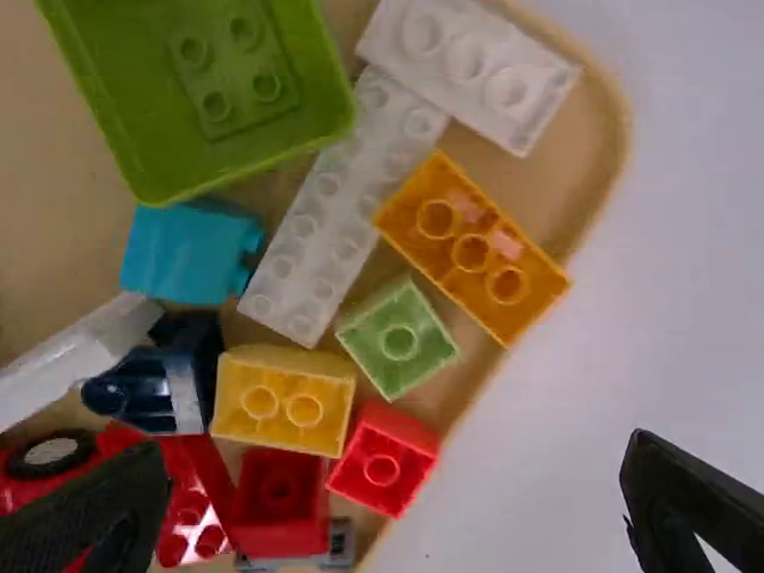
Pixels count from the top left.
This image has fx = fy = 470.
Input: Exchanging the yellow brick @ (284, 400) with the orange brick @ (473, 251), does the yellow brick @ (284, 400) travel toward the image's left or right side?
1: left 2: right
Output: 2: right
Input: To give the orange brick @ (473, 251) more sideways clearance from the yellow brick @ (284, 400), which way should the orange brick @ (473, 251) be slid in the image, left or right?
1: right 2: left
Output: 1: right
